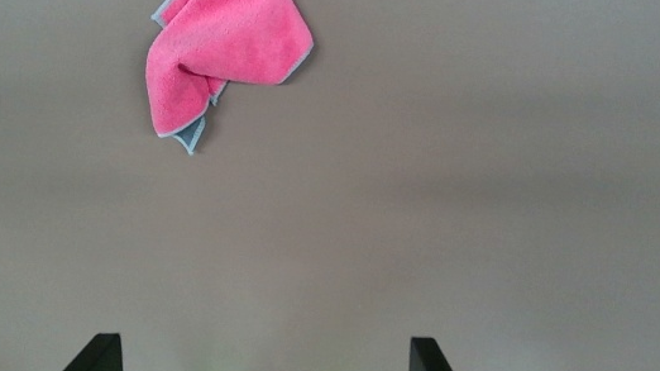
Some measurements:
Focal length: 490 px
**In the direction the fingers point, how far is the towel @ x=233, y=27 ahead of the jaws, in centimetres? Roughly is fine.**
34 cm

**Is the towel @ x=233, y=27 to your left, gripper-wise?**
yes

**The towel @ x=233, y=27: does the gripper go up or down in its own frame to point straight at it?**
up

